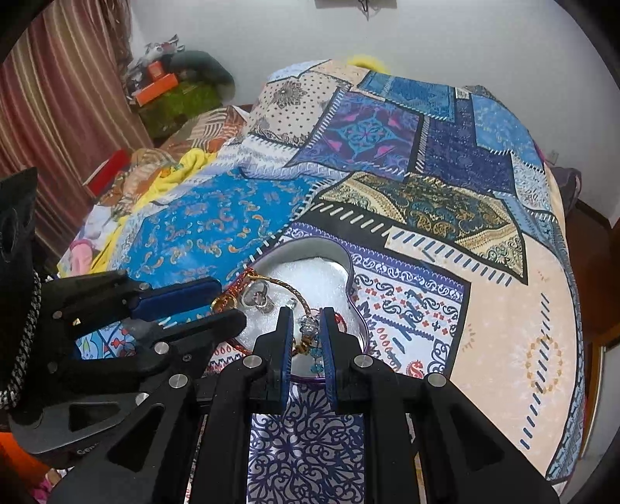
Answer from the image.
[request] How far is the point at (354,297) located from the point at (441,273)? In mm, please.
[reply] 77 millimetres
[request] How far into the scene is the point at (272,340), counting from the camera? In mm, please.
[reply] 93 millimetres
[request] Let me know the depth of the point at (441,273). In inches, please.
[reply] 6.9 inches
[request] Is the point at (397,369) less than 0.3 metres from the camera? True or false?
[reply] true
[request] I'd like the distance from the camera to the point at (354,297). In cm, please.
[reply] 17.7 centimetres
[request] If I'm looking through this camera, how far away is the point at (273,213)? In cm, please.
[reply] 26.2 centimetres
